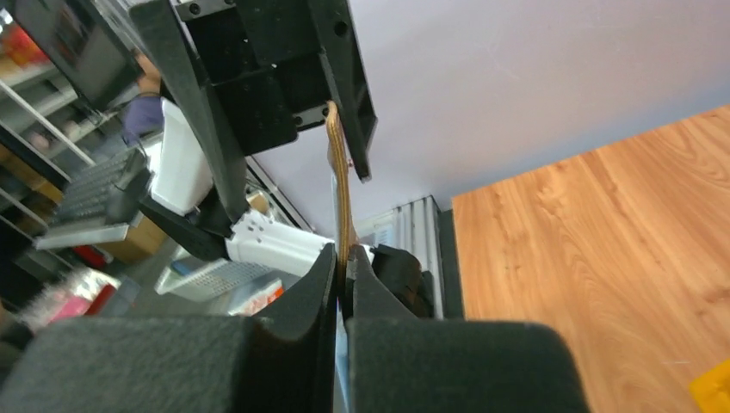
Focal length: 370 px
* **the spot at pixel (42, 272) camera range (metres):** 3.57
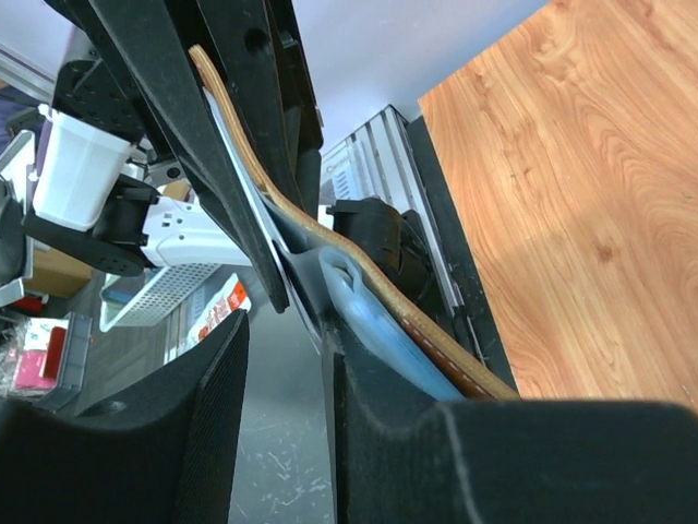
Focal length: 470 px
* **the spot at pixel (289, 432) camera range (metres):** 0.60
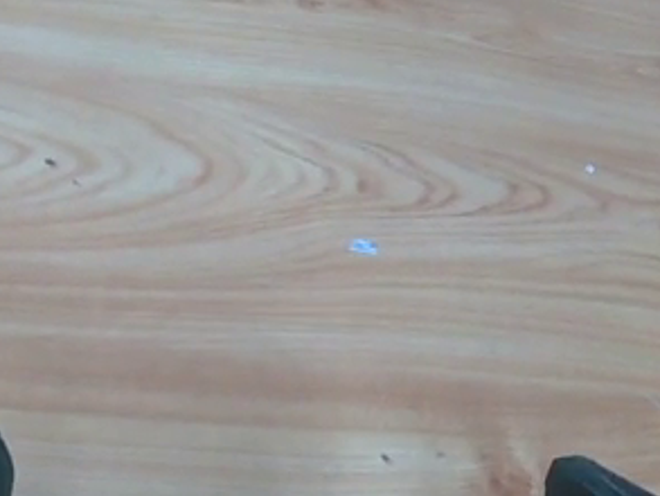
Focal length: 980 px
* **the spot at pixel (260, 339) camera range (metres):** 0.24
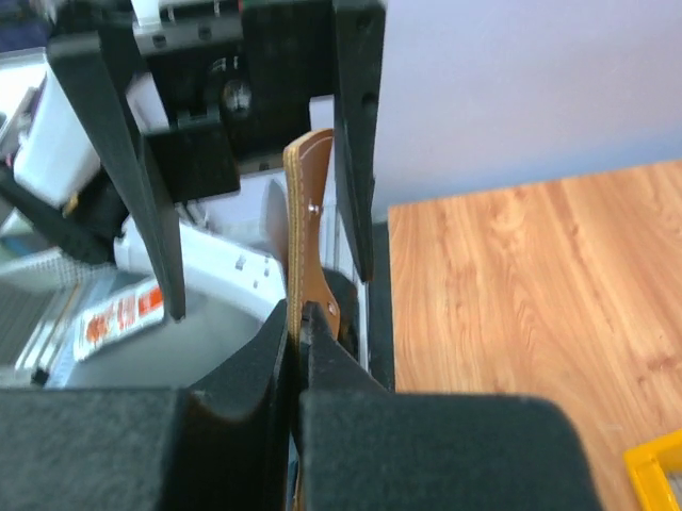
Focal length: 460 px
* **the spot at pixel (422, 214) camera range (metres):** 0.74
